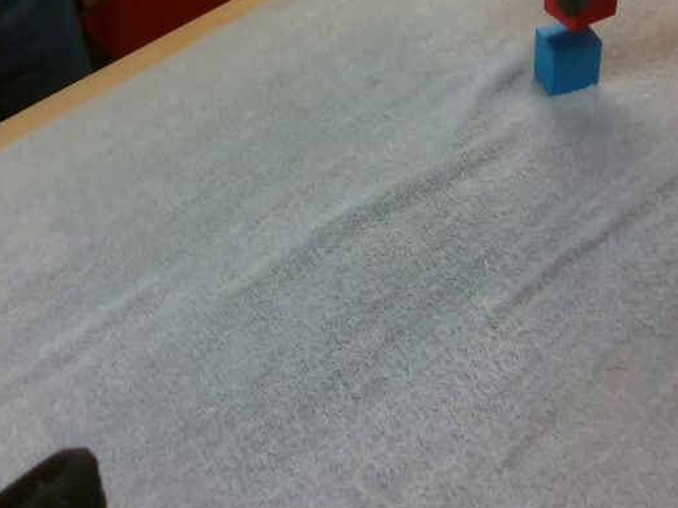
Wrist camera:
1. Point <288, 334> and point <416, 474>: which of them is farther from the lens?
Point <288, 334>.
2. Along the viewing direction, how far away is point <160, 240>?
59.2 cm.
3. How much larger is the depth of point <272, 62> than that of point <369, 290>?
21.6 cm.
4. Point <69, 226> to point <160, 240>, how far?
8.0 cm.
